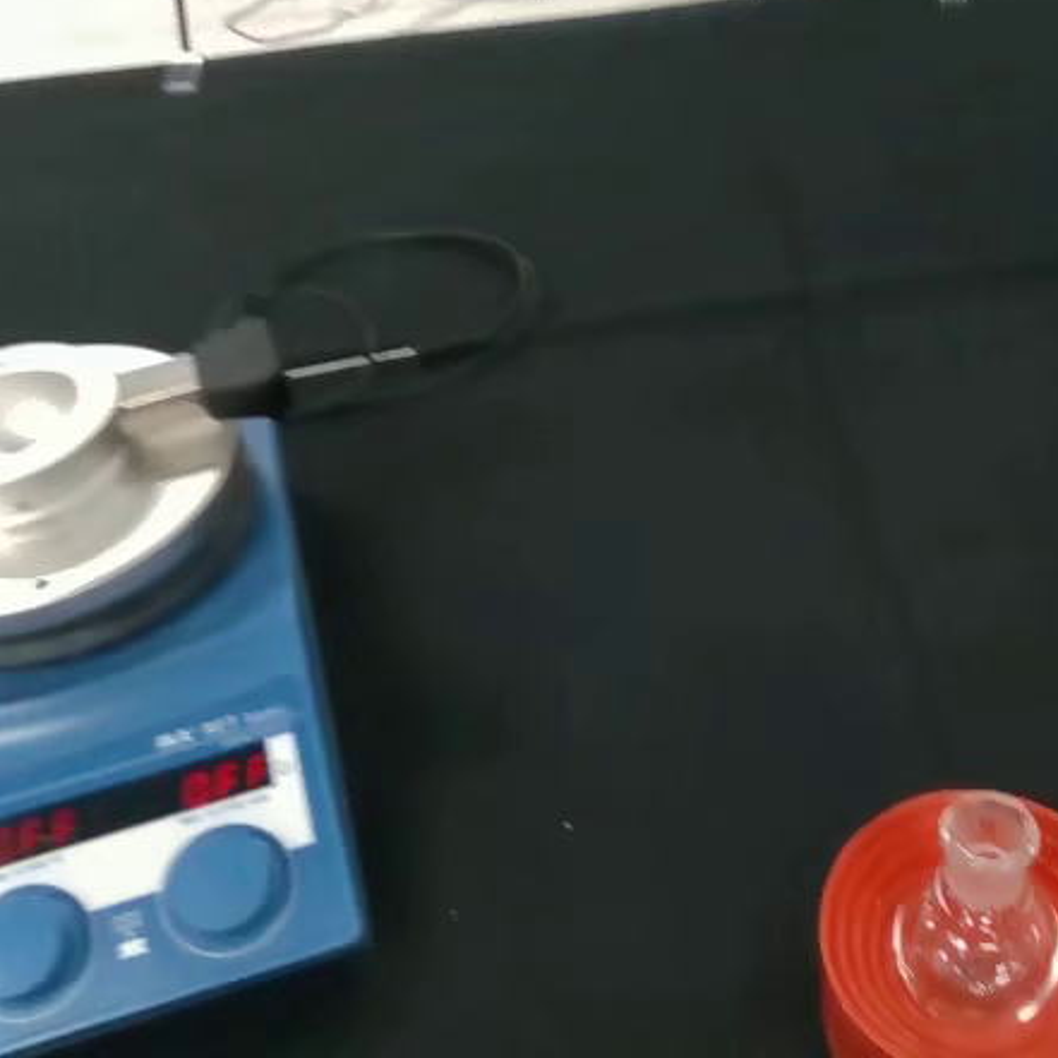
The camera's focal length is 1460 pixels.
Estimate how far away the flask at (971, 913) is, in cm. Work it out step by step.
Actual span ≈ 4.6 cm
Edges: (894, 933), (1045, 896)
Span in the image = √((1045 - 894)² + (933 - 896)²) = 155 px
Depth = focal length × actual span / span in the image = 1460 × 4.6 / 155 = 43.3 cm
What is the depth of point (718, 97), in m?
0.89
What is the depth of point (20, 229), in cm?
81.6
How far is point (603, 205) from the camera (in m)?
0.81
